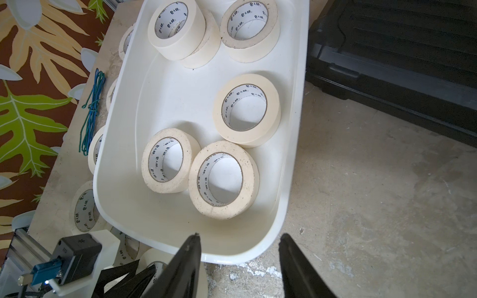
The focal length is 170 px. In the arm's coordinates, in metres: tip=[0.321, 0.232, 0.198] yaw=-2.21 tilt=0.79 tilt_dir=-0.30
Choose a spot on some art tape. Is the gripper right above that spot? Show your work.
Art tape: pixel (171, 145)
Spot straight below the gripper: (268, 220)
Error right in the image ~ -0.208 m
Error up in the image ~ 0.124 m
Image right, in the arm's axes = (cos(yaw), sin(yaw)) = (cos(-2.21), sin(-2.21)) = (-0.597, -0.803)
Image up, in the arm's axes = (-sin(yaw), cos(yaw)) = (0.803, -0.597)
Move = error right * image right + error up * image up = -0.208 * (-0.597, -0.803) + 0.124 * (0.803, -0.597) = (0.224, 0.093) m
New position = tip + move = (0.321, 0.232) + (0.224, 0.093) = (0.545, 0.325) m
Distance to move = sqrt(0.224**2 + 0.093**2) = 0.243 m
Lined up (within 0.02 m)? 0.243 >= 0.02, so no
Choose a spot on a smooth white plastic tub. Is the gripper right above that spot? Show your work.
Smooth white plastic tub: pixel (164, 94)
Spot straight below the gripper: (268, 220)
Error right in the image ~ -0.238 m
Error up in the image ~ 0.240 m
Image right, in the arm's axes = (cos(yaw), sin(yaw)) = (cos(-2.21), sin(-2.21)) = (-0.597, -0.803)
Image up, in the arm's axes = (-sin(yaw), cos(yaw)) = (0.803, -0.597)
Move = error right * image right + error up * image up = -0.238 * (-0.597, -0.803) + 0.240 * (0.803, -0.597) = (0.335, 0.048) m
New position = tip + move = (0.321, 0.232) + (0.335, 0.048) = (0.656, 0.280) m
Distance to move = sqrt(0.335**2 + 0.048**2) = 0.338 m
Lined up (within 0.02 m)? 0.338 >= 0.02, so no
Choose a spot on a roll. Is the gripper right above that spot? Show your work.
Roll: pixel (173, 42)
Spot straight below the gripper: (268, 220)
Error right in the image ~ -0.164 m
Error up in the image ~ 0.286 m
Image right, in the arm's axes = (cos(yaw), sin(yaw)) = (cos(-2.21), sin(-2.21)) = (-0.597, -0.803)
Image up, in the arm's axes = (-sin(yaw), cos(yaw)) = (0.803, -0.597)
Move = error right * image right + error up * image up = -0.164 * (-0.597, -0.803) + 0.286 * (0.803, -0.597) = (0.328, -0.039) m
New position = tip + move = (0.321, 0.232) + (0.328, -0.039) = (0.649, 0.193) m
Distance to move = sqrt(0.328**2 + (-0.039)**2) = 0.330 m
Lined up (within 0.02 m)? 0.330 >= 0.02, so no
